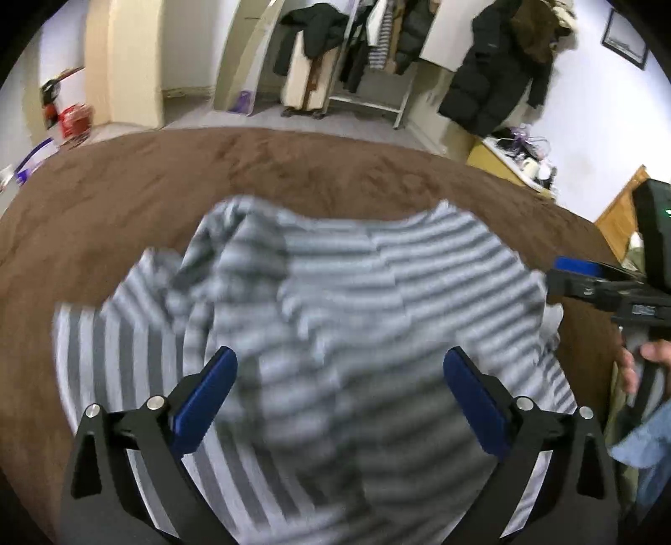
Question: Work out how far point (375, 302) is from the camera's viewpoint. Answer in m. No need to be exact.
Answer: Estimated at 0.18 meters.

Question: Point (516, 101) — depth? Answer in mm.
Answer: Roughly 924 millimeters.

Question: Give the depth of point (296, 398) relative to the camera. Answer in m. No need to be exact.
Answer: Maybe 0.13 meters.

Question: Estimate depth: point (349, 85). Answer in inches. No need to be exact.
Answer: Its depth is about 52 inches.

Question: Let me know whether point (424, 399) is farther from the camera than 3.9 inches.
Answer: yes

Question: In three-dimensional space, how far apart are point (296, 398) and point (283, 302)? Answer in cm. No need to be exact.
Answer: The distance is about 6 centimeters.

